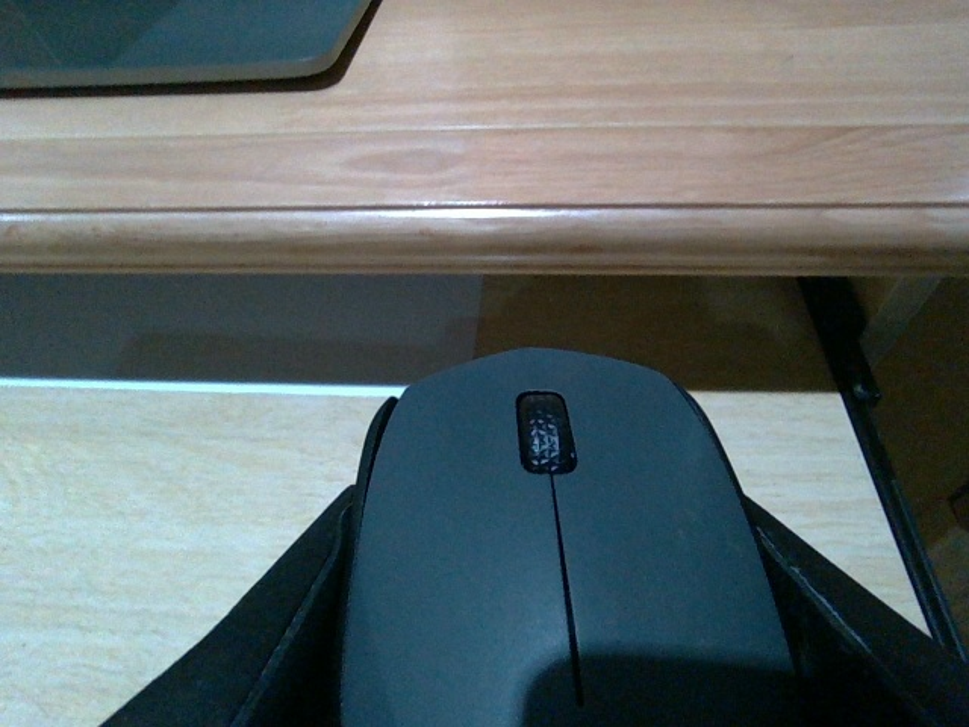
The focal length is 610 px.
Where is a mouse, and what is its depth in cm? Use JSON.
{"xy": [556, 567], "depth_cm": 7.6}
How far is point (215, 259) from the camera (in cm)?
18.7
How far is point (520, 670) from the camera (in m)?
0.068
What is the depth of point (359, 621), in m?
0.073
